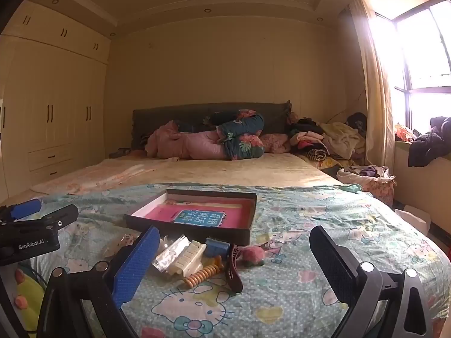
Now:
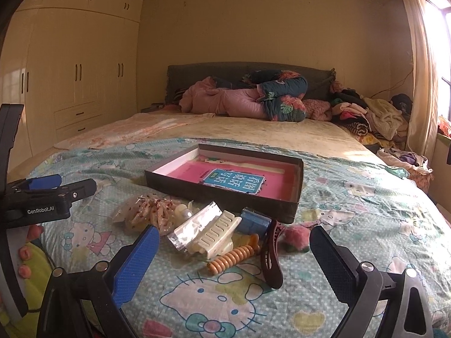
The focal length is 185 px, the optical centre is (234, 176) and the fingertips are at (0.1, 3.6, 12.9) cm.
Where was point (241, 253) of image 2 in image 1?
[209, 270]
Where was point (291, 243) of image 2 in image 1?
[247, 260]
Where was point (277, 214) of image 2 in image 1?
[235, 239]
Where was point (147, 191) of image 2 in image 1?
[128, 231]
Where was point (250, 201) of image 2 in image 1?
[212, 232]
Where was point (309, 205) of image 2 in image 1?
[263, 230]
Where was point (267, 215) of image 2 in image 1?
[227, 241]
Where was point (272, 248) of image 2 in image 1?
[231, 264]
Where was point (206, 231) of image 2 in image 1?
[180, 256]
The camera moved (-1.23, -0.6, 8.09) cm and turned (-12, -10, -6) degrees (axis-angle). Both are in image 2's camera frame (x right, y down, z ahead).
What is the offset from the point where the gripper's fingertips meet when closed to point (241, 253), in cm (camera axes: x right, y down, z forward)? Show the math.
Same point in image 1: (209, 270)
Lens distortion: too large to triangulate
Estimated depth ≈ 21.6 cm
Right of the camera ≈ 0.9 cm
Down from the camera ≈ 9.6 cm
Offset = (right, down, depth) − fingertips = (0.9, 9.6, 21.6) − (0.1, 3.6, 12.9) = (0.8, 6.0, 8.7) cm
Between the fingers? no
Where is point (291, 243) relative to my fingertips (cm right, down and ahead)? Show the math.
Same point in image 1: (247, 260)
Lens distortion: too large to triangulate
Estimated depth ≈ 22.5 cm
Right of the camera ≈ 7.5 cm
Down from the camera ≈ 9.0 cm
Offset = (right, down, depth) − fingertips = (7.5, 9.0, 22.5) − (0.1, 3.6, 12.9) = (7.4, 5.4, 9.6) cm
Between the fingers? no
